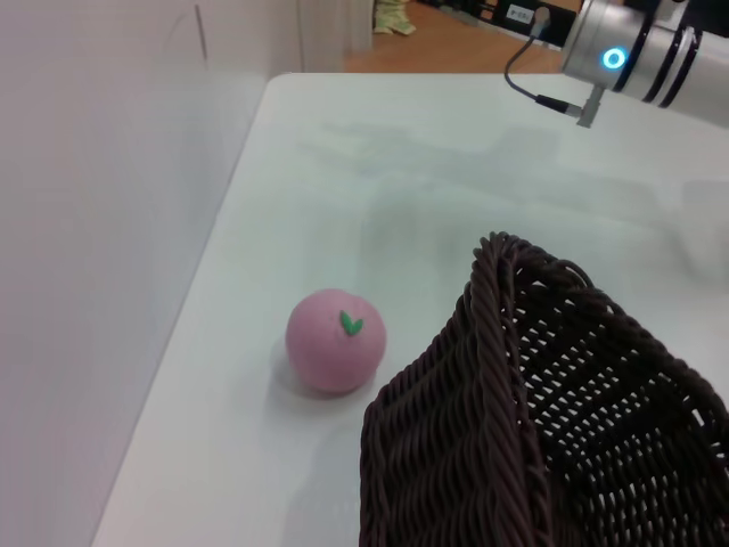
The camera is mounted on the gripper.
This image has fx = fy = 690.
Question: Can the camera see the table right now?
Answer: yes

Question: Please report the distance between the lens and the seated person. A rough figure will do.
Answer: This image doesn't seem to have a seated person in it.

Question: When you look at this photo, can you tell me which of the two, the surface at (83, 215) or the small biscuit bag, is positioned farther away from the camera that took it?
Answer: I can't answer that: there isn't a small biscuit bag in the photo.

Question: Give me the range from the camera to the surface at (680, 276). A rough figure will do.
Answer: Looks like 53 cm.

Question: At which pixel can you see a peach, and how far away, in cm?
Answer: (334, 340), 42 cm

